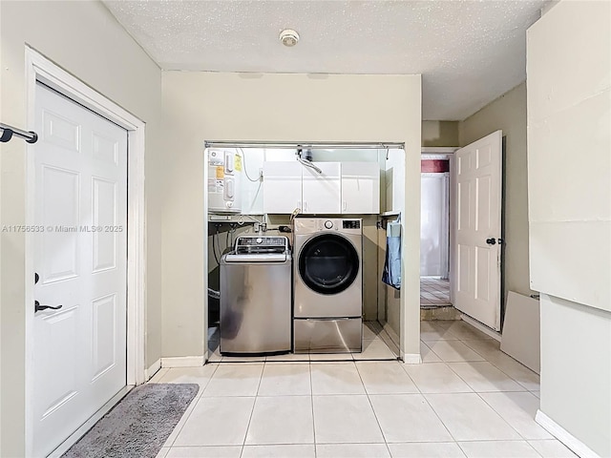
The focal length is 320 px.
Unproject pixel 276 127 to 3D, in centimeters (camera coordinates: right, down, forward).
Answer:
(-25, -87, 276)

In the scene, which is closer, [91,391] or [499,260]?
[91,391]

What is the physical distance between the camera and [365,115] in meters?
2.78

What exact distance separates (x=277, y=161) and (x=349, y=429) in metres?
2.60

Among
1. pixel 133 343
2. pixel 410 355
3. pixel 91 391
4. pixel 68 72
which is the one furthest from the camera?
pixel 410 355

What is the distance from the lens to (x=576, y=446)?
165 centimetres

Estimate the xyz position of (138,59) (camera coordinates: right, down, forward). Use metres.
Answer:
(-1.20, -1.22, 2.32)

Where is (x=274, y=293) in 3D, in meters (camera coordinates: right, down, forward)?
(-0.28, 0.59, 2.93)

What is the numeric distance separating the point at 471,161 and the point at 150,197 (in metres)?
3.32

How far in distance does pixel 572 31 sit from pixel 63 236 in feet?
9.40

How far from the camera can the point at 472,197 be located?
3.62 metres

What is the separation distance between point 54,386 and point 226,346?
55.2 inches

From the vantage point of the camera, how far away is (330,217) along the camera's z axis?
383 cm

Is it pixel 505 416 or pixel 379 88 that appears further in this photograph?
pixel 379 88

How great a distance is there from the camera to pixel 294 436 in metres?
1.81

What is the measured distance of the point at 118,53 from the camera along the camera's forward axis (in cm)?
207

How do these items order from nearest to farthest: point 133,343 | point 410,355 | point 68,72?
point 68,72 → point 133,343 → point 410,355

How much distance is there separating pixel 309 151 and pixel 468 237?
6.81 ft

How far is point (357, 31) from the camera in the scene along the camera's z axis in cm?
213

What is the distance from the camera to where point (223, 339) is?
9.62ft

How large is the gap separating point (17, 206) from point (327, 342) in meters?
2.46

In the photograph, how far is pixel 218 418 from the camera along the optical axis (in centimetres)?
199

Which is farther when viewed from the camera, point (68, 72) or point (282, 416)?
point (282, 416)
